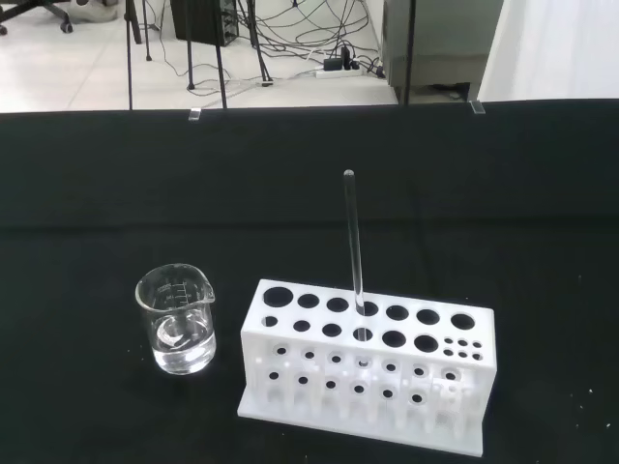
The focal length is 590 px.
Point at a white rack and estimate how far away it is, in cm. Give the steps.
Location: (367, 371)
Opposite edges: (241, 341), (493, 384)
Span in the image = √((493 - 241)² + (384 - 341)²) = 256 px
Physical span ≈ 22.7 cm
Distance from the camera = focal length · physical span / span in the image = 590 · 22.7 / 256 = 52.3 cm
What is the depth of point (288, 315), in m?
0.553
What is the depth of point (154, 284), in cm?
59.6
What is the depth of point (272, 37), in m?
3.189
